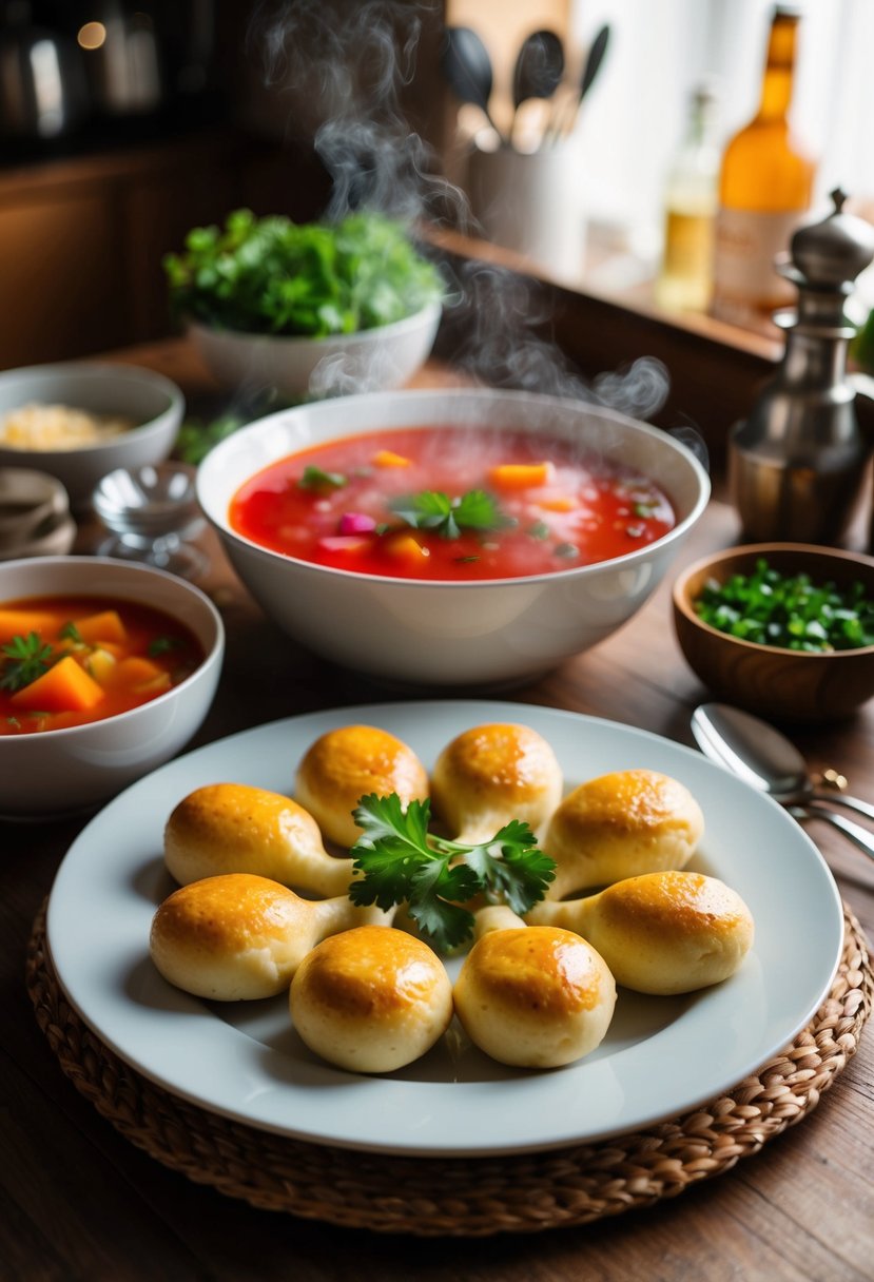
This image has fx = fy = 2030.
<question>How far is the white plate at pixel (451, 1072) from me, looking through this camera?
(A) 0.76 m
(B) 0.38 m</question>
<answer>A</answer>
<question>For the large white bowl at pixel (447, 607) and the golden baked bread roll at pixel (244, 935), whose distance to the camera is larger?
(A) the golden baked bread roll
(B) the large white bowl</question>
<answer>B</answer>
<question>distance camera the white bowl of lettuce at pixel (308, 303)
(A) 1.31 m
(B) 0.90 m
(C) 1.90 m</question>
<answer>A</answer>
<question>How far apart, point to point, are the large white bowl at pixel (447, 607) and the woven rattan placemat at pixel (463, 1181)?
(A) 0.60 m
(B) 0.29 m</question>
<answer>B</answer>
